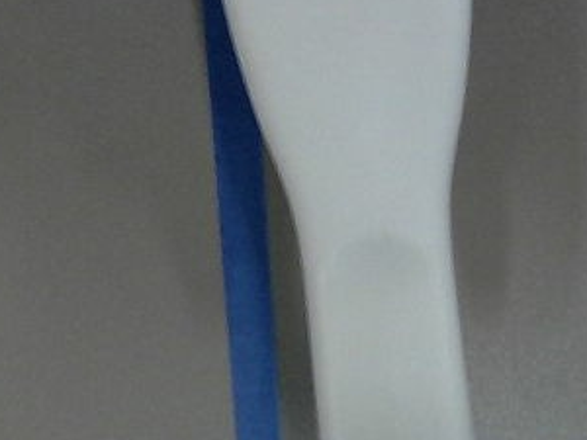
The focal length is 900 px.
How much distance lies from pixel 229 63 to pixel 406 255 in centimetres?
5.8

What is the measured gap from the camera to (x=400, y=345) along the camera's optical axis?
0.160m

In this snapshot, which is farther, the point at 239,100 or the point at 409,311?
the point at 239,100

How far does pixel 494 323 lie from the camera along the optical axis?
200mm

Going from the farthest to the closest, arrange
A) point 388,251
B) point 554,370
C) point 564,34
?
point 554,370 > point 564,34 > point 388,251

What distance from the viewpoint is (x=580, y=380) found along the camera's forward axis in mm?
203

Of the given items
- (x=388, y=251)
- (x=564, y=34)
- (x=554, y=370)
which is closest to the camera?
(x=388, y=251)

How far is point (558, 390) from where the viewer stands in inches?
8.01

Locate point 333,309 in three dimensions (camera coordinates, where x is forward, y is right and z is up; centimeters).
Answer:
(16.1, 0.7, -1.6)

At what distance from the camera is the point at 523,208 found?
0.632 ft

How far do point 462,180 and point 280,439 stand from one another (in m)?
0.072

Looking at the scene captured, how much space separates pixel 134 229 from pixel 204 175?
1.9 centimetres

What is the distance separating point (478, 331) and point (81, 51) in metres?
0.104

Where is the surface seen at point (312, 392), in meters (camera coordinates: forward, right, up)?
(0.205, 0.004, -0.038)

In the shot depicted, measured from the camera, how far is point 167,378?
8.10 inches

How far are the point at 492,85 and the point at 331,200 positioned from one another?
0.164 ft

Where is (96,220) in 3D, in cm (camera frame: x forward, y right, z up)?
(19.7, -4.1, 0.0)

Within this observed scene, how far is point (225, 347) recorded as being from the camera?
0.667 feet

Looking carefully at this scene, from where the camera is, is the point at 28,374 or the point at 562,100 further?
the point at 28,374

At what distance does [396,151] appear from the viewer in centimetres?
15.7

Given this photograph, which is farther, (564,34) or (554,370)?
(554,370)

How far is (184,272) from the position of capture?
0.653 ft
